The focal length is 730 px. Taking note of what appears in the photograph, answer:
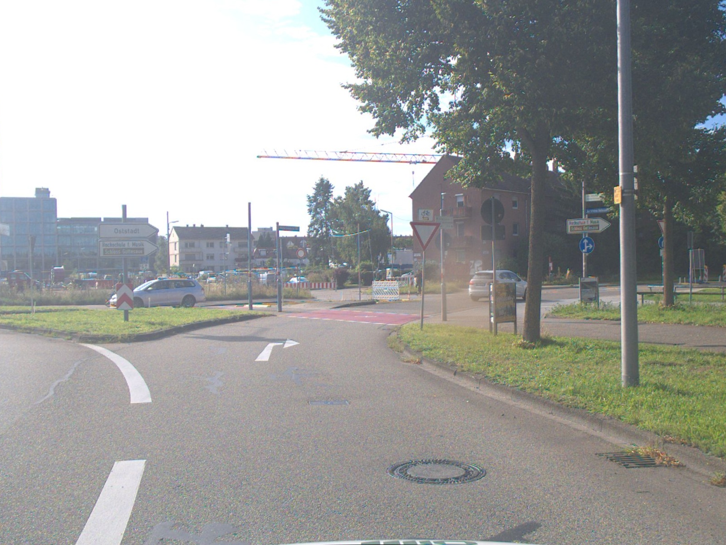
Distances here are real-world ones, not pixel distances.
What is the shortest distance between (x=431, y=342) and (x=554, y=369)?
4.66m

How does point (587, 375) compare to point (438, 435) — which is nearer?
point (438, 435)

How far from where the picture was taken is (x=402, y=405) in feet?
29.0

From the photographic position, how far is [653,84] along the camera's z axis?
37.2 ft

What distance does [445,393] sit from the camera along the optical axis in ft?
31.6

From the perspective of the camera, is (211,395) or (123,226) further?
(123,226)

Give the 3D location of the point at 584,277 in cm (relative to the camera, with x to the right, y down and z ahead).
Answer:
(2053, 47, 6758)

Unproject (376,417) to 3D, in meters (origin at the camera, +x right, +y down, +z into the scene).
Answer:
(0.15, 1.50, 7.96)

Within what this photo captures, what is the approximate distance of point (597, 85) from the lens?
1083 cm

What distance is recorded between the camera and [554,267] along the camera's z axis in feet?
240

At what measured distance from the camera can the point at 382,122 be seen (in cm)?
1520

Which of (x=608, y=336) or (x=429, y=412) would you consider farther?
(x=608, y=336)

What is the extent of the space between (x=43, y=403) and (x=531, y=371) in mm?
6574

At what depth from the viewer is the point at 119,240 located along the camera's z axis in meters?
22.2

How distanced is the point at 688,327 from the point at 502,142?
617 cm

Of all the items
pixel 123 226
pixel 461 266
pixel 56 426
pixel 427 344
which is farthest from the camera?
pixel 461 266

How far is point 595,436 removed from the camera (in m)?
6.85

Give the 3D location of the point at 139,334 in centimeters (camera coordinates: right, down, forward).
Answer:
(-549, 146, 1819)

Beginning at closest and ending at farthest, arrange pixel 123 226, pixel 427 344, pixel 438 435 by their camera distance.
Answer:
pixel 438 435
pixel 427 344
pixel 123 226

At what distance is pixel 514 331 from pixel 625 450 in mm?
11163

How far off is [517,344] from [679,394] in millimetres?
6047

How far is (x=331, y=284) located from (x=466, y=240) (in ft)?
47.0

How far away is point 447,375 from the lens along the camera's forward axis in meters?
11.4
